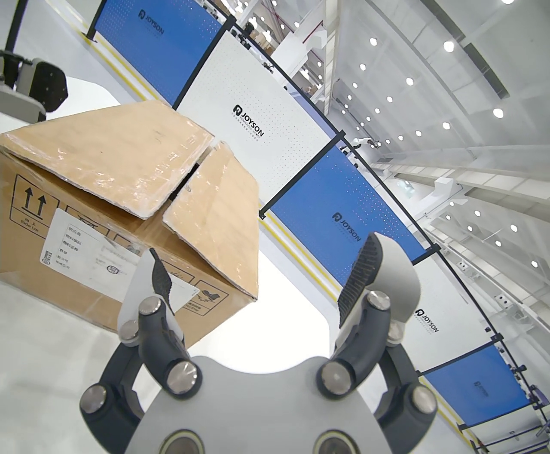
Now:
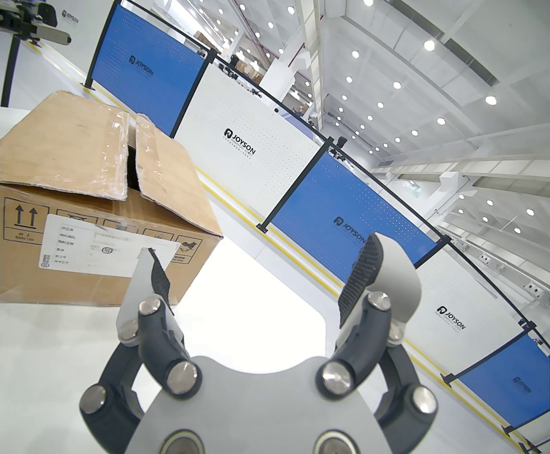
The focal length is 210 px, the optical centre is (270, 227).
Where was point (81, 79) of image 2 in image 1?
[83, 28]
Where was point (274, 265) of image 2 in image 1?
[269, 251]
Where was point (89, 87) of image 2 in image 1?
[91, 38]
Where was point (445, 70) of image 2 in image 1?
[460, 74]
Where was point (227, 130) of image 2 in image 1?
[237, 107]
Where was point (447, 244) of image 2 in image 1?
[436, 251]
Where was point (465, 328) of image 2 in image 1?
[438, 331]
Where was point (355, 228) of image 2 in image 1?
[352, 225]
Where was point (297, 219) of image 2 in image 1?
[296, 207]
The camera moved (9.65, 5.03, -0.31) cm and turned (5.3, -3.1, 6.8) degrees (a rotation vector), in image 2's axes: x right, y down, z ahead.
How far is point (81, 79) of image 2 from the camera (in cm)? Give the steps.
Match in image 1: (83, 28)
Lens distortion: too large to triangulate
Depth by eye: about 235.9 cm
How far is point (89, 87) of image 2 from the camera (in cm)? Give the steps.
Match in image 1: (91, 38)
Lens distortion: too large to triangulate
Depth by eye: about 237.5 cm
